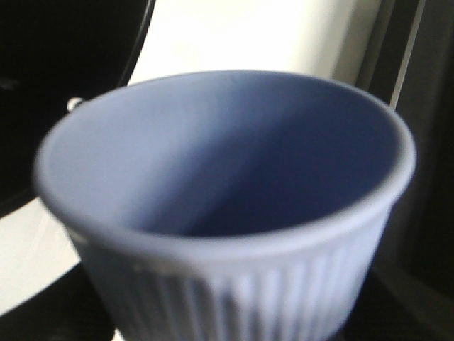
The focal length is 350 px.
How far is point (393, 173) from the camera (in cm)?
6.8
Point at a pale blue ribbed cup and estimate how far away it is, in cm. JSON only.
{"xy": [223, 200], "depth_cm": 13.5}
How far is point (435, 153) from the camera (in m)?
0.34
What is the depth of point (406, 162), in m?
0.07
